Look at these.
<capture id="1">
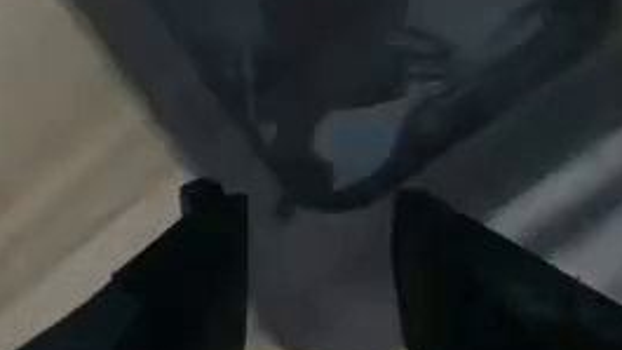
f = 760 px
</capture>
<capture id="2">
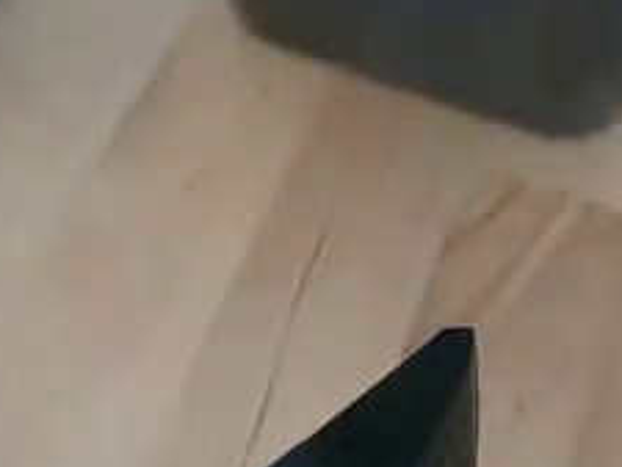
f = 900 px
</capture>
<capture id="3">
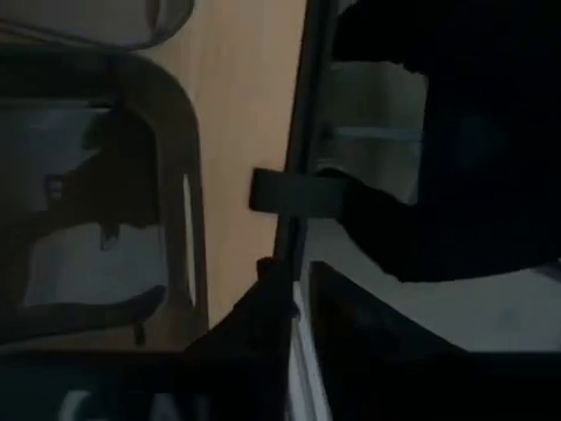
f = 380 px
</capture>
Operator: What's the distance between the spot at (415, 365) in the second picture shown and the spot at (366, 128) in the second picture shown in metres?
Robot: The distance from the spot at (415, 365) in the second picture shown to the spot at (366, 128) in the second picture shown is 0.16 m.
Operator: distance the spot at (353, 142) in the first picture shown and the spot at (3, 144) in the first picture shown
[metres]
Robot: The actual distance between the spot at (353, 142) in the first picture shown and the spot at (3, 144) in the first picture shown is close to 0.11 m.
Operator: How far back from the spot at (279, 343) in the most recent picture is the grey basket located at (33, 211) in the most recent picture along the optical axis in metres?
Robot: Subtracting the depth of the spot at (279, 343) in the most recent picture from that of the grey basket located at (33, 211) in the most recent picture gives 0.13 m.
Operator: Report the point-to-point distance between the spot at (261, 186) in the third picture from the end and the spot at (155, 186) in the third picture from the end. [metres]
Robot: Measured point to point, the spot at (261, 186) in the third picture from the end and the spot at (155, 186) in the third picture from the end are 0.03 m apart.
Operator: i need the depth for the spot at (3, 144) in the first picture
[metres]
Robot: The camera depth at the spot at (3, 144) in the first picture is 0.24 m.
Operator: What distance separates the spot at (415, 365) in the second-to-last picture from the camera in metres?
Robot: Looking through the camera, the spot at (415, 365) in the second-to-last picture is about 0.09 m away.
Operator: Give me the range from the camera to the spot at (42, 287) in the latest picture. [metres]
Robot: Along the camera's viewing axis, the spot at (42, 287) in the latest picture is 0.20 m out.
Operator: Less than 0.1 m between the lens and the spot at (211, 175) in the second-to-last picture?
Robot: No
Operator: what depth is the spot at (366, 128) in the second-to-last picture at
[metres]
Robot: In camera coordinates, the spot at (366, 128) in the second-to-last picture has a depth of 0.25 m.
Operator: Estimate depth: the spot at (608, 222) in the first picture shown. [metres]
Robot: In camera coordinates, the spot at (608, 222) in the first picture shown has a depth of 0.24 m.
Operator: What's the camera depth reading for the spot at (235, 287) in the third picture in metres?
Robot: The z-distance from the camera to the spot at (235, 287) in the third picture is 0.24 m.
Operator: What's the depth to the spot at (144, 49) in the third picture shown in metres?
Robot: The camera depth at the spot at (144, 49) in the third picture shown is 0.20 m.
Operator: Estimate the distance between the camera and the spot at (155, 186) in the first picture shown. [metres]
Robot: Seen from the camera, the spot at (155, 186) in the first picture shown lies at a depth of 0.24 m.
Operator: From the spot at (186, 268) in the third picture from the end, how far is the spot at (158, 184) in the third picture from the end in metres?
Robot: The distance of the spot at (186, 268) in the third picture from the end from the spot at (158, 184) in the third picture from the end is about 0.17 m.
